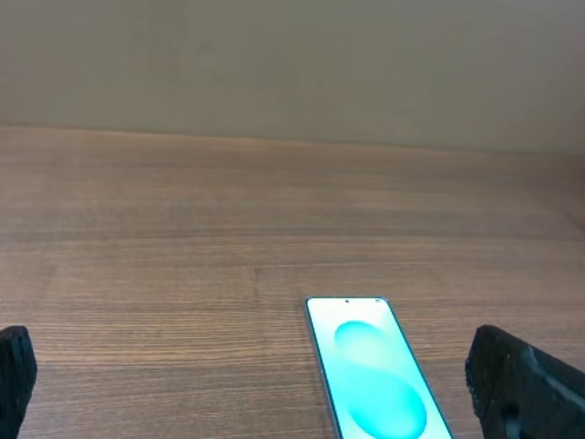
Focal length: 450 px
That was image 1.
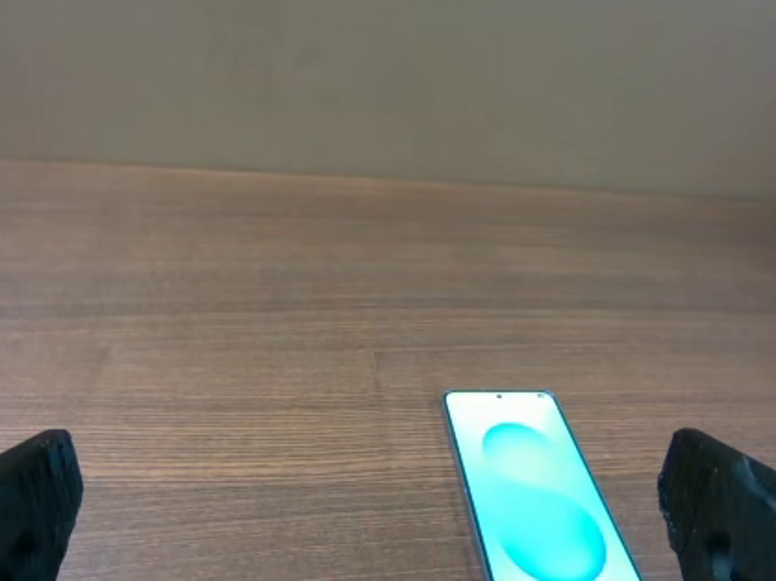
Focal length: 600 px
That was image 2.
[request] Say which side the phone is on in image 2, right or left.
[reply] right
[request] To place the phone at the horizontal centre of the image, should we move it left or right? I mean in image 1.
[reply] left
